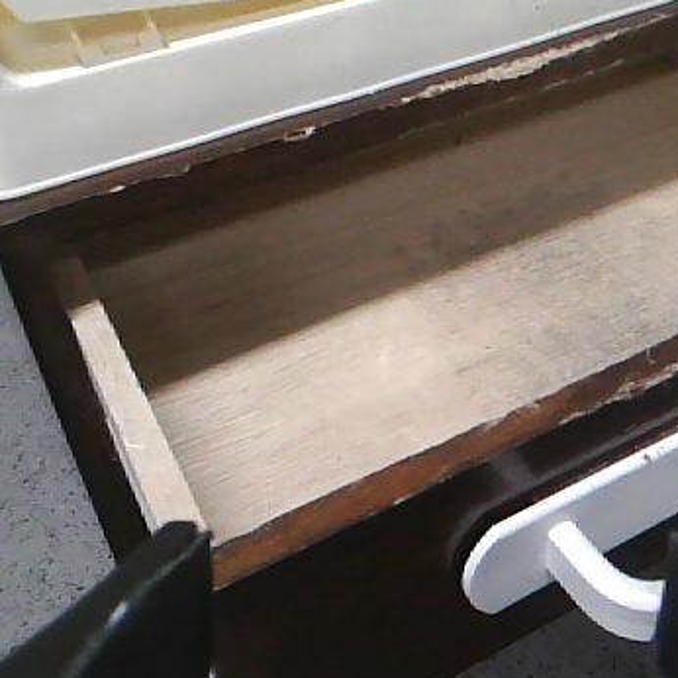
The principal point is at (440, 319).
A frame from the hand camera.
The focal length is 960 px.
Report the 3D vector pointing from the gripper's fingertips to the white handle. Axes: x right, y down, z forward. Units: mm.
(25, 15, 95)
